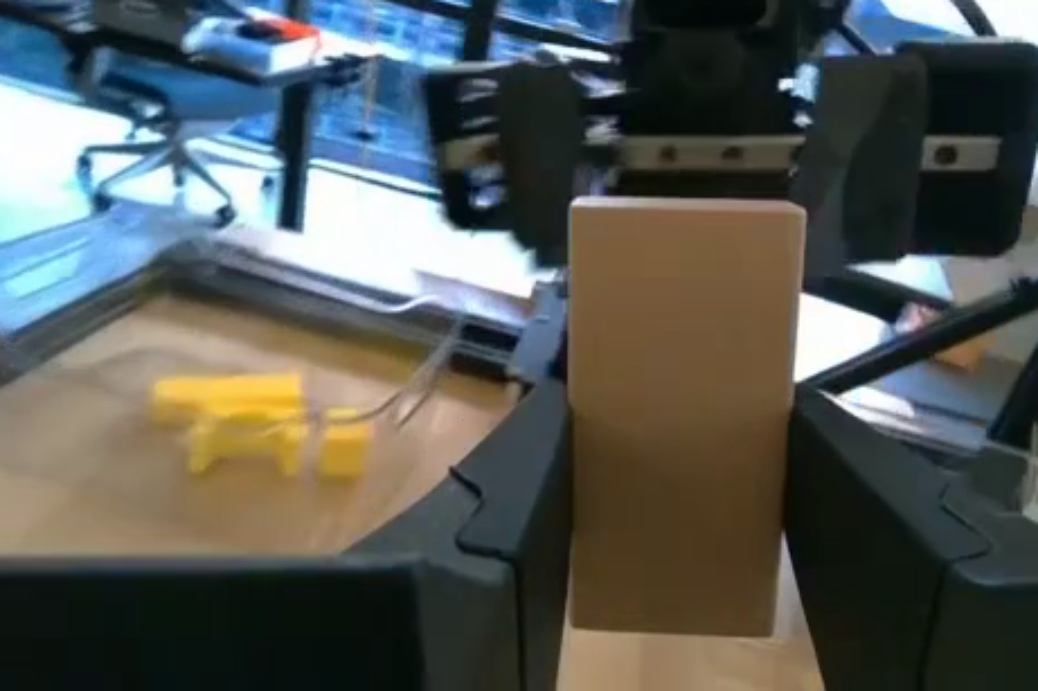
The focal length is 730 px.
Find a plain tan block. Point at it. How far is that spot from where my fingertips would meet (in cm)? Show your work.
Where the fingertips would meet: at (682, 420), depth ≈ 11.0 cm
Plain tan block: at (685, 264), depth ≈ 9.4 cm
Ahead = object depth - fingertip depth = 9.4 - 11.0 = -1.6 cm
Right of the fingertips ≈ -0.1 cm
Down from the fingertips ≈ -2.3 cm
Distance = sqrt(ahead^2 + right^2 + down^2) = sqrt((-1.6)^2 + (-0.1)^2 + (-2.3)^2) = 2.8 cm
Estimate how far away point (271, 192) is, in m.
3.117
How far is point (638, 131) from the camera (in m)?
0.257
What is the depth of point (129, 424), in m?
0.457
